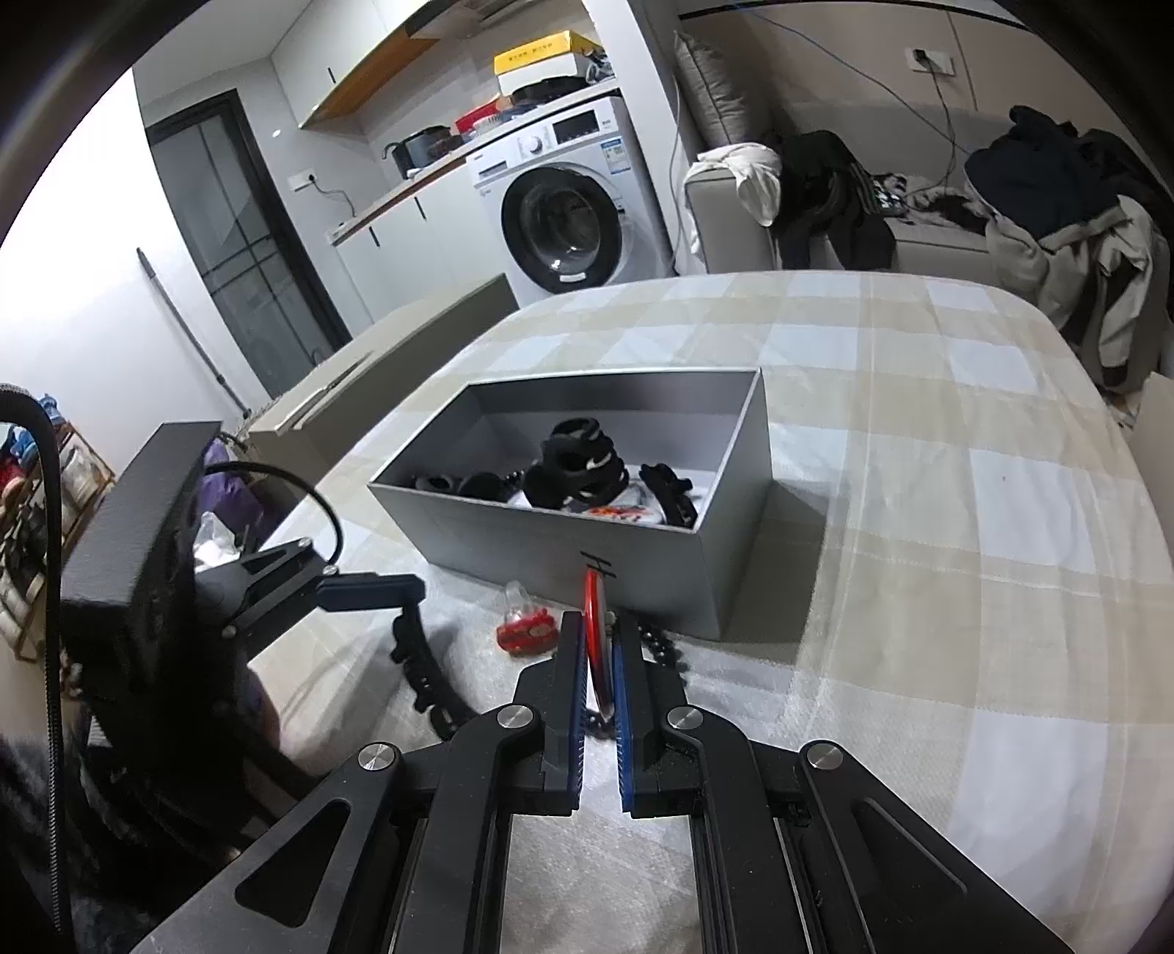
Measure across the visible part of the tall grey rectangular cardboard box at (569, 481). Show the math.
Physical size ~ 11.6 cm
Opposite edges: (541, 596), (598, 369)
Size in pixels = sqrt((598 - 541)**2 + (596 - 369)**2) = 234 px
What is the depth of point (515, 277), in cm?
148.4
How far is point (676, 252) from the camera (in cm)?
122.4
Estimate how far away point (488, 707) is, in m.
0.175
